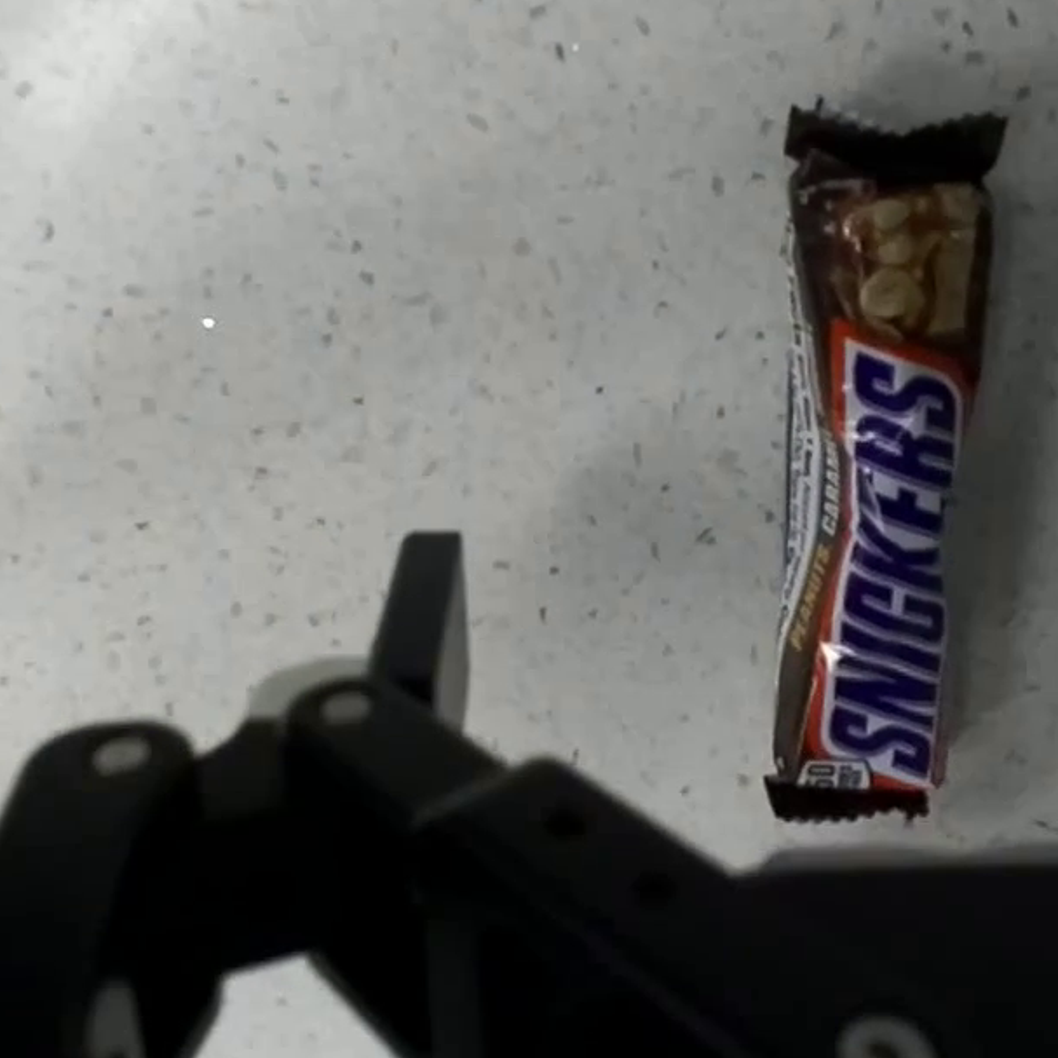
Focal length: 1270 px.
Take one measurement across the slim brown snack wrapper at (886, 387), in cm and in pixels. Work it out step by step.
Real size ≈ 11.7 cm
Edge pixels: (873, 812), (895, 133)
Size in the image = √((895 - 873)² + (812 - 133)²) = 679 px
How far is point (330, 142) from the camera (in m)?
0.216
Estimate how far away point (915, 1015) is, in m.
0.071
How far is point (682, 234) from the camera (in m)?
0.219
